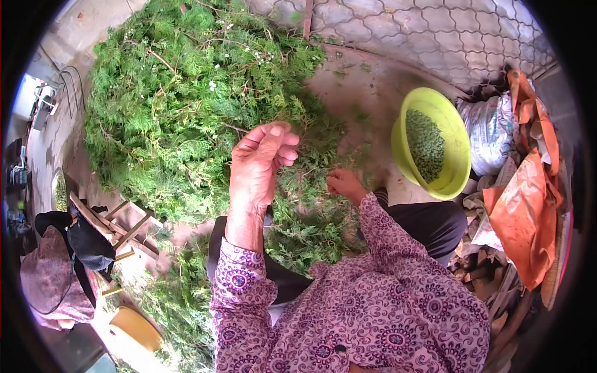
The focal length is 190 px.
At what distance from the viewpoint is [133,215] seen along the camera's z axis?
68.4 centimetres

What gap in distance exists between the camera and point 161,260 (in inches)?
26.70

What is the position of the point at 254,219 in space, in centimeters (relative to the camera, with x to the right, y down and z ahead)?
(-5.2, 4.4, 24.0)

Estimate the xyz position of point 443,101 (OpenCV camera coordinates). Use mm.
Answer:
(680, -387, 612)

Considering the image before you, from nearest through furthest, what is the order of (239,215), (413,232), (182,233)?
(239,215) < (413,232) < (182,233)

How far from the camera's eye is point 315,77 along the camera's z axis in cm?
73.2

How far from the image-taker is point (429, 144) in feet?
2.31

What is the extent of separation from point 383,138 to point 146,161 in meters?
0.97

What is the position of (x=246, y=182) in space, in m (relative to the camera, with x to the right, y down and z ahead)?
(-0.055, -0.004, 0.214)

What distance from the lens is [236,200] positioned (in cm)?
22.3

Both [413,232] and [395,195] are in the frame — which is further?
[395,195]

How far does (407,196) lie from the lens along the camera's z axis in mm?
759

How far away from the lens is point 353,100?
74.8 centimetres

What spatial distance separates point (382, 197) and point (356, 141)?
25.4cm

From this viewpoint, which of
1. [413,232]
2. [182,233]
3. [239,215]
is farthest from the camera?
[182,233]

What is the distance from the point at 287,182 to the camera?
0.71 meters

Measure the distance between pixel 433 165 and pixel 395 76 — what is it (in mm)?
487

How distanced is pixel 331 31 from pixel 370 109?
1.463 feet

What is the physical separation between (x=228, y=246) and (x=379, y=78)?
936 millimetres

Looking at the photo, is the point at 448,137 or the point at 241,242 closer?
the point at 241,242

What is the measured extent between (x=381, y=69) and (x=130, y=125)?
3.849 ft

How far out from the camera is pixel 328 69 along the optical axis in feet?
2.44
